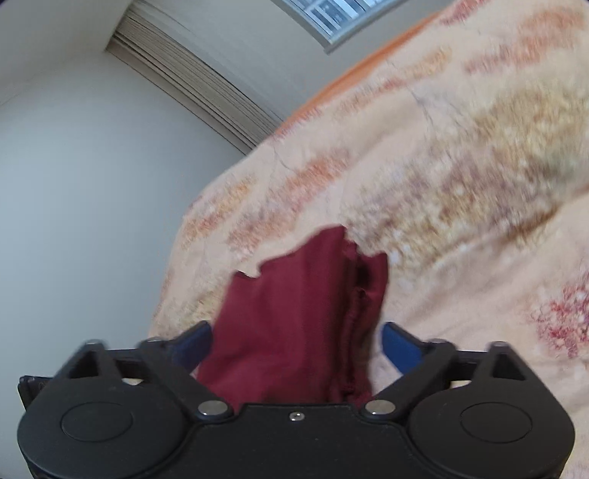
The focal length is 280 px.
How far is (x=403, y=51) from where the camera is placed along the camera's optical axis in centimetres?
55.2

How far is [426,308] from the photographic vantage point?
7.91 inches

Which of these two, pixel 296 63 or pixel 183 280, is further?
pixel 296 63

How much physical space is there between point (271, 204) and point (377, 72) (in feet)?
1.362

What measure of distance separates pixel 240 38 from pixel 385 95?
2.439m

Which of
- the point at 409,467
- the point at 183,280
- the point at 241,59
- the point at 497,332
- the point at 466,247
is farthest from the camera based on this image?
the point at 241,59

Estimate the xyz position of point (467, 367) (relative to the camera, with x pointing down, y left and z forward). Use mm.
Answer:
(40, -55, 72)

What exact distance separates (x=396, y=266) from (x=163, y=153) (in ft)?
7.675

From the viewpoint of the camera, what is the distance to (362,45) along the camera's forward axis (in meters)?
2.064

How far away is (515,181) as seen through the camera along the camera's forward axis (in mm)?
189

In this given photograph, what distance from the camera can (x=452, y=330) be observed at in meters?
0.174

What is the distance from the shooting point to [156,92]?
2341mm

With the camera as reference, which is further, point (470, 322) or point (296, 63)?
point (296, 63)

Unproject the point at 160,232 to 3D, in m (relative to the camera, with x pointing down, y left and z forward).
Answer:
(-0.057, 0.917, 1.807)

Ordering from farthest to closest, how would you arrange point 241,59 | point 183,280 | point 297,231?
point 241,59 → point 183,280 → point 297,231

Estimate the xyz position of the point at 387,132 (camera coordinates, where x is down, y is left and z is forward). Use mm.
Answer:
(-164, -140, 396)

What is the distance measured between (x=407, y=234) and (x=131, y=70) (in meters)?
3.190

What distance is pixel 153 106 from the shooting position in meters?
2.248

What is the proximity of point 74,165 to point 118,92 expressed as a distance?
3.267ft

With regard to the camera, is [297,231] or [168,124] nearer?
[297,231]

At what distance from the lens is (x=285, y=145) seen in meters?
0.670

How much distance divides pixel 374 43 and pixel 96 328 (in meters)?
2.953

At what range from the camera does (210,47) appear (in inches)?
85.93
